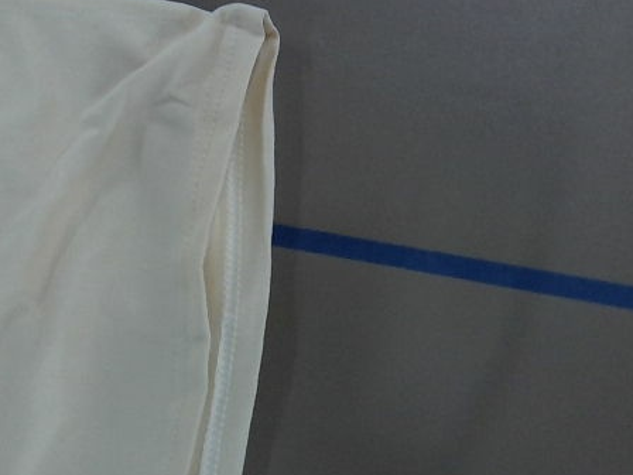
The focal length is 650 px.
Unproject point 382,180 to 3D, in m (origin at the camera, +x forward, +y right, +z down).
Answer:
(0.286, 0.029, -0.025)

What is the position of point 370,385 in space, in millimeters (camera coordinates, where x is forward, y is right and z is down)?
(287, 24, 64)

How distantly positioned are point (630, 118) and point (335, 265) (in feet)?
0.462

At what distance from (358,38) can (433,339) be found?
136 millimetres

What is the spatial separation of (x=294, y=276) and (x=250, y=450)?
0.079 m

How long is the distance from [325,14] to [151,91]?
8.5cm

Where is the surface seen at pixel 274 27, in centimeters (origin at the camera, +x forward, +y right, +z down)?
(28.8, -1.9, -9.4)

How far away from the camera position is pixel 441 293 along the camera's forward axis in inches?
11.21

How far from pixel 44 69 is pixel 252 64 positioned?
0.097 m

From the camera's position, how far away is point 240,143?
284mm

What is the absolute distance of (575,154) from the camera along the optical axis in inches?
11.03

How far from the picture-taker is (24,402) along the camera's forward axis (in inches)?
11.61

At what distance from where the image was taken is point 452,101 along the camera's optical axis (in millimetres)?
283

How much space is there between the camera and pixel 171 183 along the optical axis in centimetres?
28.9

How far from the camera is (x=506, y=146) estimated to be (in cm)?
28.2

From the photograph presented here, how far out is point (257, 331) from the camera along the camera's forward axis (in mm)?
283

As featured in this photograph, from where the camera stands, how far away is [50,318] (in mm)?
295

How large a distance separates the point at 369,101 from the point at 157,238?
0.112 metres
